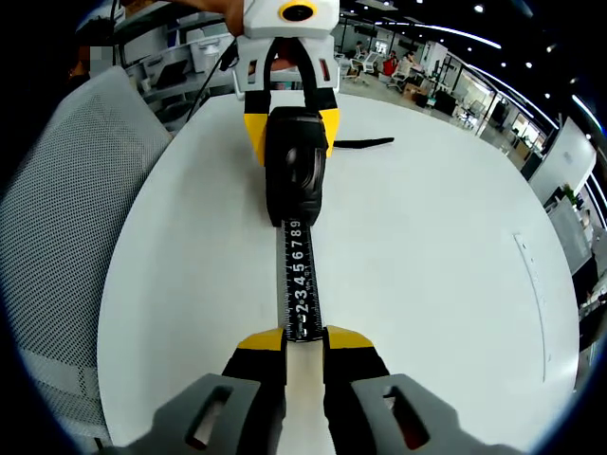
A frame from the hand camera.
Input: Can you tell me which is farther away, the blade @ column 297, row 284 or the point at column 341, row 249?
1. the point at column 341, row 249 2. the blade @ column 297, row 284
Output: 1.
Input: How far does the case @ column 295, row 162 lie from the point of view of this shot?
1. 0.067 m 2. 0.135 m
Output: 2.
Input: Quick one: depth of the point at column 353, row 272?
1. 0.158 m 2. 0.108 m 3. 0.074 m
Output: 1.
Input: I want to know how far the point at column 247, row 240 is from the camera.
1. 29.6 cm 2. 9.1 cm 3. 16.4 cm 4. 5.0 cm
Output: 3.
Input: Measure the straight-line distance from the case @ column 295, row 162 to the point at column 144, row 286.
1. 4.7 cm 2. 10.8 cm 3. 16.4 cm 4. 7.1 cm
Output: 3.
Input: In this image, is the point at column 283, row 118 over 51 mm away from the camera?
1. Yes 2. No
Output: 1.
